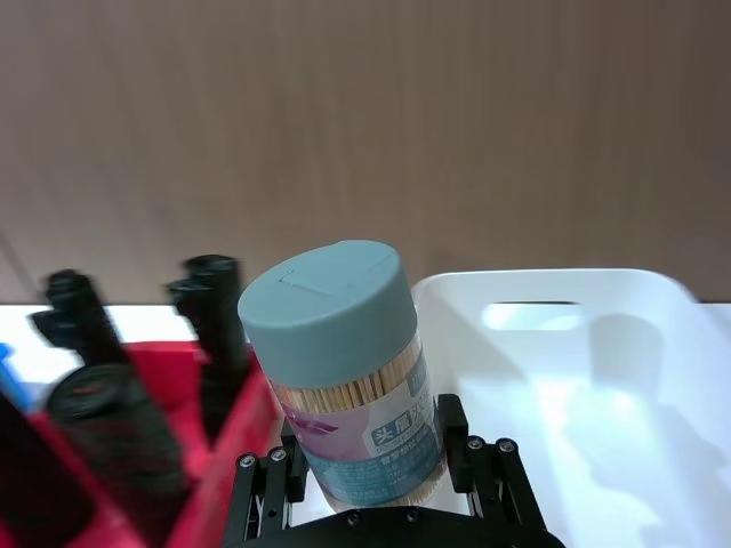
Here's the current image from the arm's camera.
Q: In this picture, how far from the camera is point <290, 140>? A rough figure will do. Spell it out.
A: forty-six centimetres
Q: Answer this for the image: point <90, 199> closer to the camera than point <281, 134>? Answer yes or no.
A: no
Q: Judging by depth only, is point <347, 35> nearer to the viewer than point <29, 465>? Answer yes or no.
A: no
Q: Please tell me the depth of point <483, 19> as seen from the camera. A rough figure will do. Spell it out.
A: thirty-eight centimetres
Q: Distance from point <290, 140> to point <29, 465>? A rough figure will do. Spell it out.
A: thirty-five centimetres
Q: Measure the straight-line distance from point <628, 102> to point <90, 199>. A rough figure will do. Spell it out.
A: fifty-nine centimetres
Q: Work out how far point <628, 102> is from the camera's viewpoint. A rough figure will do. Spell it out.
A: thirty-nine centimetres
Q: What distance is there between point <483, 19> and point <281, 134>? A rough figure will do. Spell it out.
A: twenty-two centimetres
